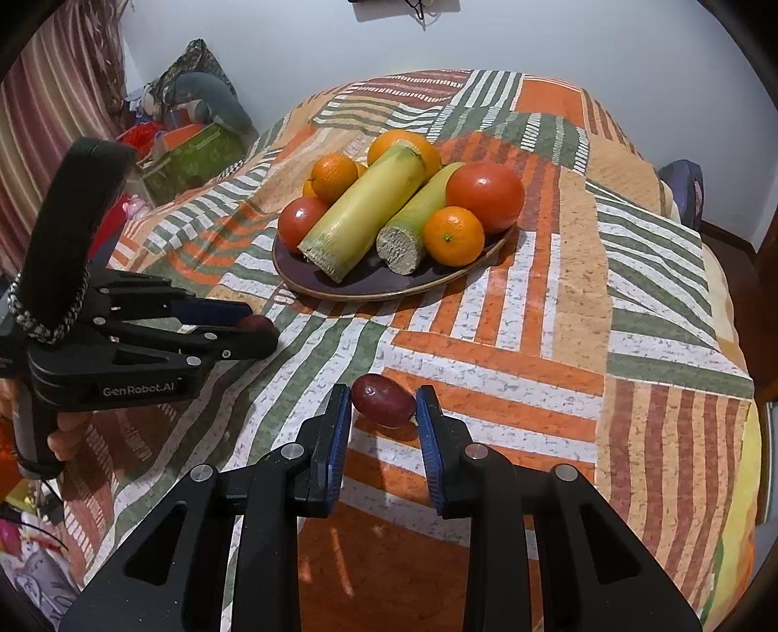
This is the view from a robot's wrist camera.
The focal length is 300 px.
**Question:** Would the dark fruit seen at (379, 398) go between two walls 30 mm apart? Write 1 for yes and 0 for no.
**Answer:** 1

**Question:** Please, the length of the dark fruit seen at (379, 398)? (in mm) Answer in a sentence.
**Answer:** I'd say 27 mm.

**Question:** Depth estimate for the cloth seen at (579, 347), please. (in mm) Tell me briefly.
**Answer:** Looks like 133 mm.

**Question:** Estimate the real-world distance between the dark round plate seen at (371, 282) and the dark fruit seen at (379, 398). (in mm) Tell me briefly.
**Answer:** ~94 mm

